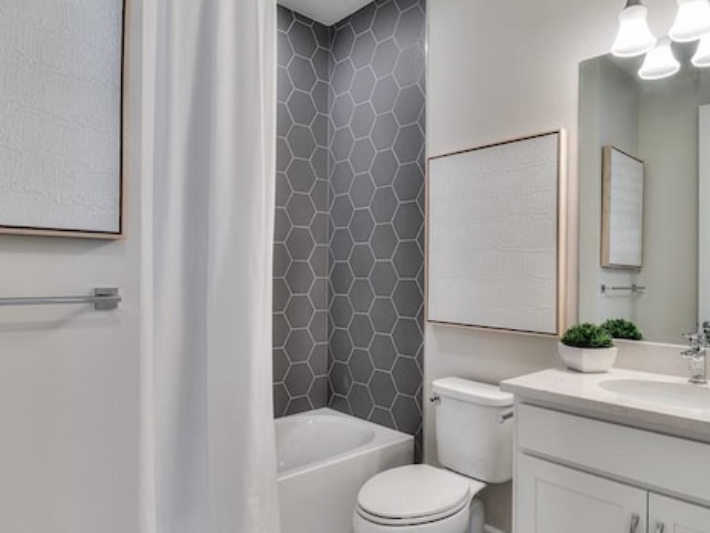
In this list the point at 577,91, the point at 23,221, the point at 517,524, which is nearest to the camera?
the point at 23,221

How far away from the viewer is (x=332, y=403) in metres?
2.83

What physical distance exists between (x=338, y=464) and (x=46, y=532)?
1.11 metres

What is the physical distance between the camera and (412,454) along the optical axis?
2.37 meters

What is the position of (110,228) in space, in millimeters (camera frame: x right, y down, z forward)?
(-674, -102, 1300)

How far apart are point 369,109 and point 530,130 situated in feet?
3.20

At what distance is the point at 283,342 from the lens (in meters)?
2.68

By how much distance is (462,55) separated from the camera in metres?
2.26

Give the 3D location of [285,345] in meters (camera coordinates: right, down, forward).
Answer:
(-0.40, 0.45, 2.69)

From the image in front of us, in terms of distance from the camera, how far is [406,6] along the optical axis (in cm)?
251

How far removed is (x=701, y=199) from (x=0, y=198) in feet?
6.72

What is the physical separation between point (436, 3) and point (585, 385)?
1905mm

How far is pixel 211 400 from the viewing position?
4.99ft

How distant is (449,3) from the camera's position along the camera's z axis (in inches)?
91.6

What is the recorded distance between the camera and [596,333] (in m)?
1.68

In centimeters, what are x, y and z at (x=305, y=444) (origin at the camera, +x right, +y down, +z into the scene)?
(-27, 98, 257)

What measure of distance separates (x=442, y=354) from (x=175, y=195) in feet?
4.67

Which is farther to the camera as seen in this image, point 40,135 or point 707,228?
point 707,228

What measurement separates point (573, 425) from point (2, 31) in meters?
1.81

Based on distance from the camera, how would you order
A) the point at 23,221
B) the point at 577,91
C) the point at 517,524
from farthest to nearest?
the point at 577,91, the point at 517,524, the point at 23,221

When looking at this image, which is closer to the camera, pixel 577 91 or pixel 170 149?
pixel 170 149

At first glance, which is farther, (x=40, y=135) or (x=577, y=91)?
(x=577, y=91)

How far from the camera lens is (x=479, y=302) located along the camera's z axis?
2.12 m
